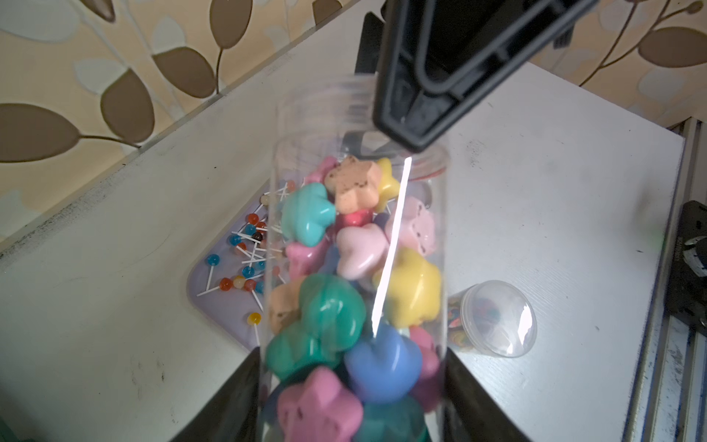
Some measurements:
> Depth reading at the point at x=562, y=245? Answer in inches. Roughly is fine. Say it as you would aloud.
Fourteen inches
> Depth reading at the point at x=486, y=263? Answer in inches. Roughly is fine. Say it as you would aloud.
Thirteen inches
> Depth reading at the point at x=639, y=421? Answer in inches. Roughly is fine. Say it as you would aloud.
Eleven inches
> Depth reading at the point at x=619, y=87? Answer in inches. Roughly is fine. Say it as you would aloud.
Twenty inches
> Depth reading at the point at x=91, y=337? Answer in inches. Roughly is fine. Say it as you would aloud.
Eleven inches
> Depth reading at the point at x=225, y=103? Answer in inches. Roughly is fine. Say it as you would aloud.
Seventeen inches
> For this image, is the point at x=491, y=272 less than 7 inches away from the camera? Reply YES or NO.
NO
